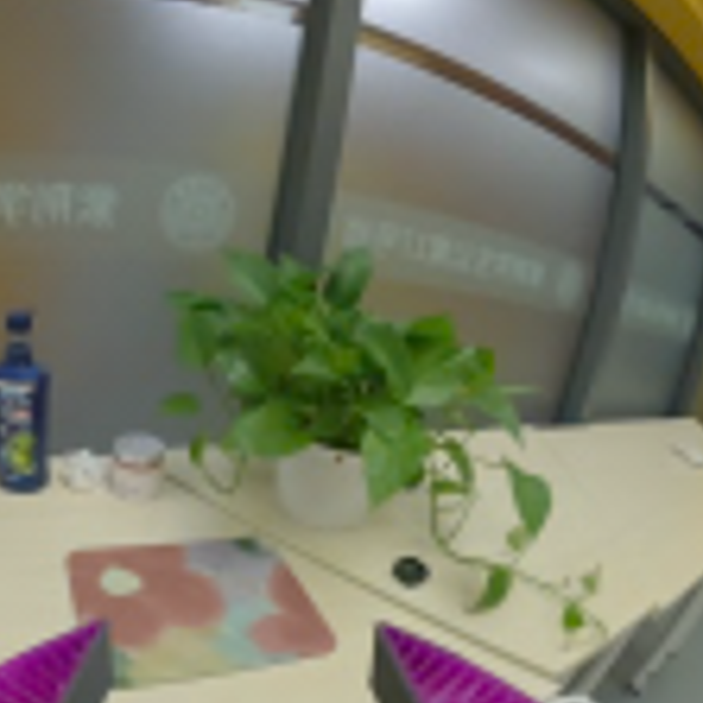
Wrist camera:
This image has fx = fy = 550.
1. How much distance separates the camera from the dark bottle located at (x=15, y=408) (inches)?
Close to 22.9 inches.
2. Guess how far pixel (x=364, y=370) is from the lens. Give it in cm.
It's 67.5 centimetres away.
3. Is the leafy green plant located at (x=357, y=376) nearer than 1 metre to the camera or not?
Yes
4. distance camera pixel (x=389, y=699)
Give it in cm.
The depth is 12.5 centimetres.
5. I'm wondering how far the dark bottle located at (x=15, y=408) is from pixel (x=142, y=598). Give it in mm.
283 millimetres
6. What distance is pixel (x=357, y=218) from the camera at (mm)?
It's roughly 984 millimetres from the lens.
